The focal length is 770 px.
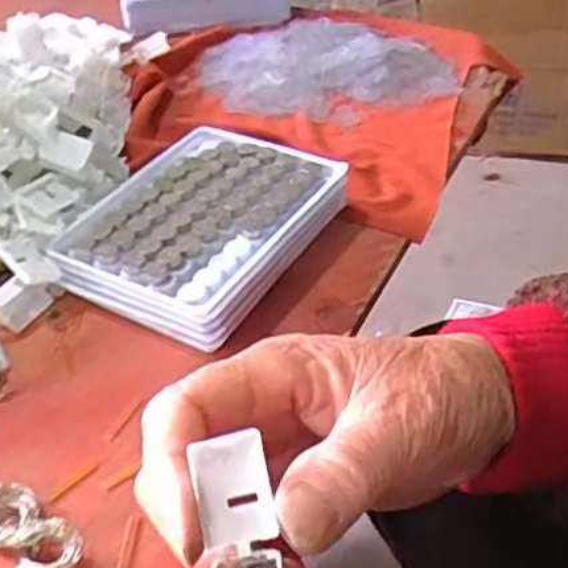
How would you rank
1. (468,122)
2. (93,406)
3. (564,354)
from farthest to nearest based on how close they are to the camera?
(468,122), (93,406), (564,354)

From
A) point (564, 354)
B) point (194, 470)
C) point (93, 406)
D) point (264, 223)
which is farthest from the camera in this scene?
point (264, 223)

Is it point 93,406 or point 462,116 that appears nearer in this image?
point 93,406

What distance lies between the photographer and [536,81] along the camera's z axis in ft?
4.189

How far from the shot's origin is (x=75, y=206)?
1.261 ft

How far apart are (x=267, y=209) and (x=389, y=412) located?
165mm

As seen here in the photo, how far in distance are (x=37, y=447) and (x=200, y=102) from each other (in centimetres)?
28.8

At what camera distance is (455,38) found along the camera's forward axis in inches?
22.76

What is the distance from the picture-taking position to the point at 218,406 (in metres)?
0.224

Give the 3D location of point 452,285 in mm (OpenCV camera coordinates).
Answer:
(245, 2, 1149)

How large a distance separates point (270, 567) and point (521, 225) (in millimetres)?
1206

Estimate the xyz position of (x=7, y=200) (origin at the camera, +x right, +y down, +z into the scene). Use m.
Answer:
(-0.132, -0.040, 0.361)

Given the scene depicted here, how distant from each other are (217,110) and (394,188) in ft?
0.465

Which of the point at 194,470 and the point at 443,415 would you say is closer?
the point at 194,470

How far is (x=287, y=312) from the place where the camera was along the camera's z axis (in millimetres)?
354

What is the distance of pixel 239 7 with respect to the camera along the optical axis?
0.605m

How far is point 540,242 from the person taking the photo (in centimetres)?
130.4

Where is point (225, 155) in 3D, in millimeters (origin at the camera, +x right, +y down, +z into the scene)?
(-31, -68, 406)

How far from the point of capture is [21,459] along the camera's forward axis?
0.295 metres

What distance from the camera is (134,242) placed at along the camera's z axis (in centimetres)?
35.4

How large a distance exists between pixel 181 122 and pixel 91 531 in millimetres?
288

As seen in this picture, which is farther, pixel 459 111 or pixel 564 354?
pixel 459 111

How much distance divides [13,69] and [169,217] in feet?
0.510
